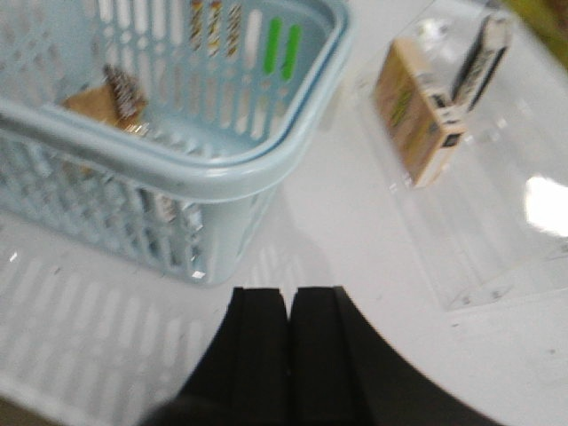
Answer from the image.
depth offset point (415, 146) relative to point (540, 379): 10 cm
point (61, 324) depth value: 36 cm
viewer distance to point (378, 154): 51 cm
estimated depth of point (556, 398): 36 cm
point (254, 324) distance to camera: 10 cm
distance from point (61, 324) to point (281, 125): 25 cm
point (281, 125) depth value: 26 cm
